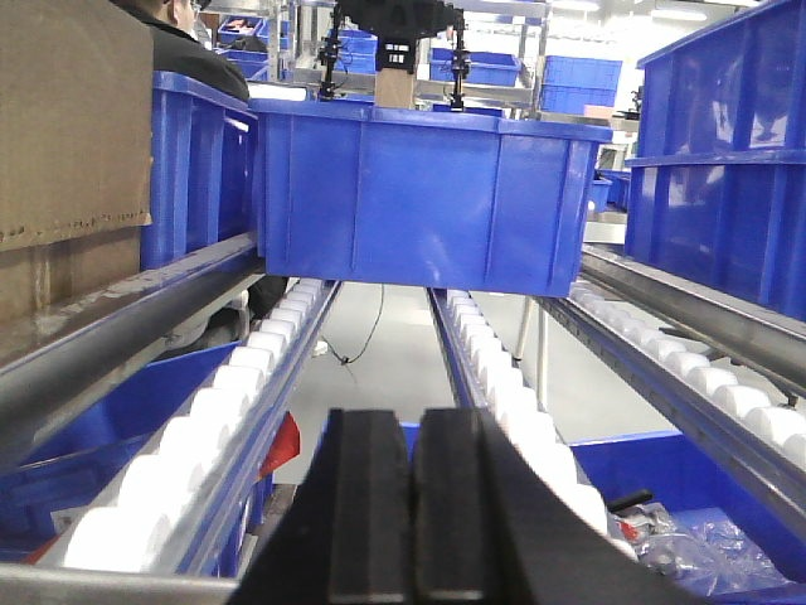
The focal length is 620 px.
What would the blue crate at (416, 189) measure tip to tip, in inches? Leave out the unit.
13.0
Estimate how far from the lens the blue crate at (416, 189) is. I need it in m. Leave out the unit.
0.616
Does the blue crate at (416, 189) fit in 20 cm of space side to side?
Yes.
